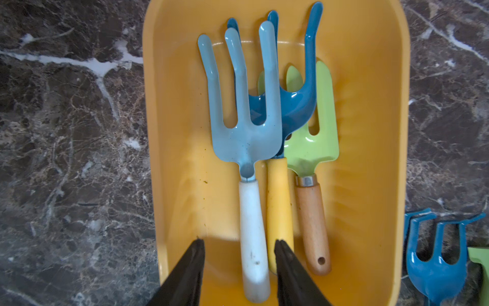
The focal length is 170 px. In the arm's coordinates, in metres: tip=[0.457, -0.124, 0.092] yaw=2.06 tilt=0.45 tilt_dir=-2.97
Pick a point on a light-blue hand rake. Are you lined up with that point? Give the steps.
Light-blue hand rake: pixel (245, 137)
Spot straight below the gripper: (228, 203)
Gap right in the picture ~ 0.014 m
Gap up in the picture ~ 0.060 m
Picture right, in the arm's axes = (cos(yaw), sin(yaw)) = (cos(2.06), sin(2.06)) = (-0.470, 0.883)
Picture up, in the arm's axes = (-sin(yaw), cos(yaw)) = (-0.883, -0.470)
Move = gap right * picture right + gap up * picture up = 0.014 * (-0.470, 0.883) + 0.060 * (-0.883, -0.470) = (-0.060, -0.016) m
Goal = tip + move = (0.457, -0.124) + (-0.060, -0.016) = (0.397, -0.140) m
Distance to move = sqrt((-0.060)**2 + (-0.016)**2) = 0.062 m
Lined up (within 0.02 m)? 0.062 >= 0.02, so no
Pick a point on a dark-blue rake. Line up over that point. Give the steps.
Dark-blue rake: pixel (291, 105)
Spot straight below the gripper: (228, 203)
Gap right in the picture ~ 0.051 m
Gap up in the picture ~ 0.086 m
Picture right, in the arm's axes = (cos(yaw), sin(yaw)) = (cos(2.06), sin(2.06)) = (-0.470, 0.883)
Picture up, in the arm's axes = (-sin(yaw), cos(yaw)) = (-0.883, -0.470)
Move = gap right * picture right + gap up * picture up = 0.051 * (-0.470, 0.883) + 0.086 * (-0.883, -0.470) = (-0.100, 0.005) m
Goal = tip + move = (0.457, -0.124) + (-0.100, 0.005) = (0.357, -0.119) m
Distance to move = sqrt((-0.100)**2 + 0.005**2) = 0.100 m
Already lined up (within 0.02 m)? 0.100 >= 0.02, so no
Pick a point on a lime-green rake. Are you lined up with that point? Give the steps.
Lime-green rake: pixel (312, 148)
Spot straight below the gripper: (228, 203)
Gap right in the picture ~ 0.078 m
Gap up in the picture ~ 0.051 m
Picture right, in the arm's axes = (cos(yaw), sin(yaw)) = (cos(2.06), sin(2.06)) = (-0.470, 0.883)
Picture up, in the arm's axes = (-sin(yaw), cos(yaw)) = (-0.883, -0.470)
Move = gap right * picture right + gap up * picture up = 0.078 * (-0.470, 0.883) + 0.051 * (-0.883, -0.470) = (-0.082, 0.045) m
Goal = tip + move = (0.457, -0.124) + (-0.082, 0.045) = (0.375, -0.079) m
Distance to move = sqrt((-0.082)**2 + 0.045**2) = 0.094 m
Lined up (within 0.02 m)? 0.094 >= 0.02, so no
